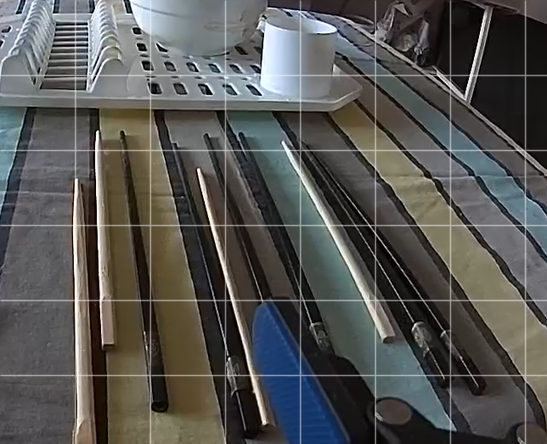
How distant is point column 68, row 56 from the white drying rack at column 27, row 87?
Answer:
0.113 metres
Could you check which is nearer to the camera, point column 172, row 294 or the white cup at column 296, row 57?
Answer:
point column 172, row 294
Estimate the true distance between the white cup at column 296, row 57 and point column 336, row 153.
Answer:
0.095 metres
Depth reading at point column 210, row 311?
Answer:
0.243 metres
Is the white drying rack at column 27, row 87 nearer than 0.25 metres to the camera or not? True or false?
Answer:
false
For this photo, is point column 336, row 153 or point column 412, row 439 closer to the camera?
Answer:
point column 412, row 439
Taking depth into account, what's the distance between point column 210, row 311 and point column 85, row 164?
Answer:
0.148 metres
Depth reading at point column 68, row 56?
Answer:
0.473 metres
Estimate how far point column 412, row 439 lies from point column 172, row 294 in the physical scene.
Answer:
0.183 metres
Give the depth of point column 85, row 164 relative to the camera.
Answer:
0.325 metres
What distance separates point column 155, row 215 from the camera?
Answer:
0.297 metres
